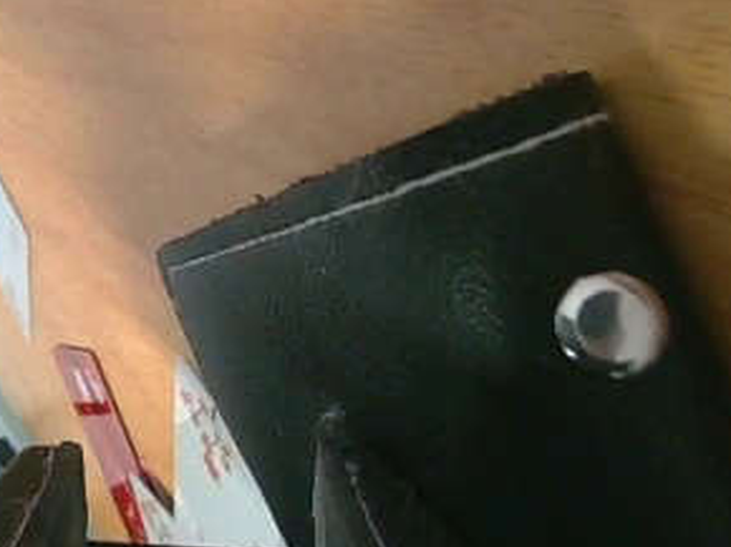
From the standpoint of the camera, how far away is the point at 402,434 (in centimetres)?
9.3

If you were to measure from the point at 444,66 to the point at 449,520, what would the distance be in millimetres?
39

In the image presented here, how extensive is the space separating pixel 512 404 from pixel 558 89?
0.081 feet

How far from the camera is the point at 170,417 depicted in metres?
0.215

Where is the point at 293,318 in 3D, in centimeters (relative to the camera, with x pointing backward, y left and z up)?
(-10.1, 0.7, -0.4)

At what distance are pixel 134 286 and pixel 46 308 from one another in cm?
10.7

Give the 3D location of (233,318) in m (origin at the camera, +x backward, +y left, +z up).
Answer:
(-0.113, 0.015, -0.005)

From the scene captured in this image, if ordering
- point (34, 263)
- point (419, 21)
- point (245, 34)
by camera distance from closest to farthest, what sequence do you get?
1. point (419, 21)
2. point (245, 34)
3. point (34, 263)

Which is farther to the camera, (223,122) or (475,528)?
(223,122)

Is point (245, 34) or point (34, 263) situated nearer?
point (245, 34)

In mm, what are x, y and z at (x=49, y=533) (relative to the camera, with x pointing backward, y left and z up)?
(-80, 25, -21)

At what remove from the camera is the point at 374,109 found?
3.81 inches

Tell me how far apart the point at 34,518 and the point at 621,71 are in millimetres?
55

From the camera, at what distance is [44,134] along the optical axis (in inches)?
8.23

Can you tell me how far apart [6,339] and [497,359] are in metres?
0.347

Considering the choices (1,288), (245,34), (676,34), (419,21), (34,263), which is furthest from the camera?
(1,288)

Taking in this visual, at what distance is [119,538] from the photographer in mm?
336

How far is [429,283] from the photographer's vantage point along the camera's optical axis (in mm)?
82

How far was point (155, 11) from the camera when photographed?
131mm

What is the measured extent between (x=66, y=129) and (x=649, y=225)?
0.149m

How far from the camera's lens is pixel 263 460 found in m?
0.120

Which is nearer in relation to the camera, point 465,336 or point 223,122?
point 465,336

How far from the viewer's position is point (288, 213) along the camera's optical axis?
95 millimetres
